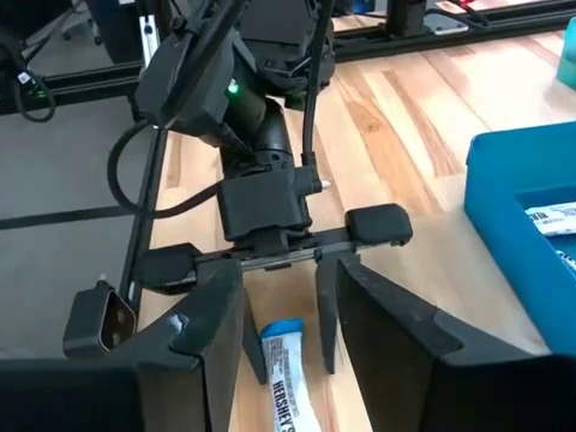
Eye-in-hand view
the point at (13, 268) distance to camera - 146 cm
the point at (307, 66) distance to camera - 27 cm
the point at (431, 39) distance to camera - 59 cm
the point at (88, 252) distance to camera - 149 cm
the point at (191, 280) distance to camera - 26 cm
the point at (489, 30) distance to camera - 60 cm
